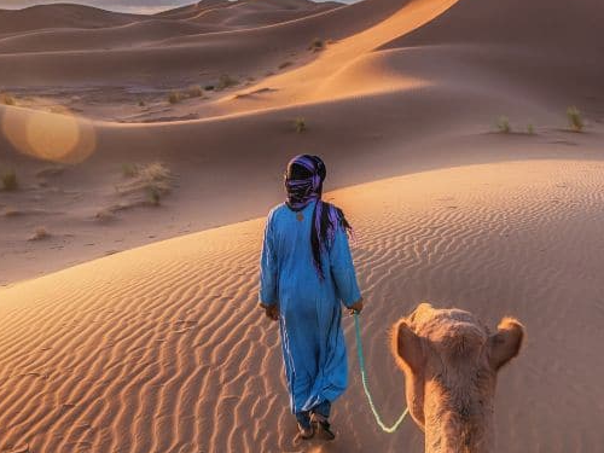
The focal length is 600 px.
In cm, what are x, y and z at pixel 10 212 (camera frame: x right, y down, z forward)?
(-718, -34, 1566)

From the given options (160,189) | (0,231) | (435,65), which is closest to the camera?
(0,231)

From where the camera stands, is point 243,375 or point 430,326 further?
point 243,375

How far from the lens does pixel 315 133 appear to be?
71.8 feet

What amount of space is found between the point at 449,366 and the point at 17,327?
599 centimetres

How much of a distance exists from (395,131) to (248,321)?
16948 millimetres

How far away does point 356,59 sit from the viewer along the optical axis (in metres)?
33.4

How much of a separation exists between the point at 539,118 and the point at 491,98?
2.72 metres

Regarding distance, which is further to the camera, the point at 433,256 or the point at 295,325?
the point at 433,256

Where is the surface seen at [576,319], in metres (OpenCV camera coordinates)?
(3.04, 1.03, 6.38)

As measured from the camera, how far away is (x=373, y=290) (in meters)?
6.74

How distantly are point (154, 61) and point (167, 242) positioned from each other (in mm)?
43891

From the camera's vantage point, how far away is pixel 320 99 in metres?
26.6

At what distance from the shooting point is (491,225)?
890 cm

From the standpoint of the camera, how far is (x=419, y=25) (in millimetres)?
39745

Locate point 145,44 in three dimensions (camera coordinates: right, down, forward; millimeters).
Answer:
(-16286, -19180, 65752)

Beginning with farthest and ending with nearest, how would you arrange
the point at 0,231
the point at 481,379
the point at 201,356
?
the point at 0,231
the point at 201,356
the point at 481,379

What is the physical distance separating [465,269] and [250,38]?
53.6 meters

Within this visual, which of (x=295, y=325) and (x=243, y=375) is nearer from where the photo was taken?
(x=295, y=325)

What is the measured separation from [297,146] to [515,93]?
13353 mm

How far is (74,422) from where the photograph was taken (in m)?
4.94

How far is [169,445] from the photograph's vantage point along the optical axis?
4679 mm

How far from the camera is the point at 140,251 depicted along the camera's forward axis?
9.34m
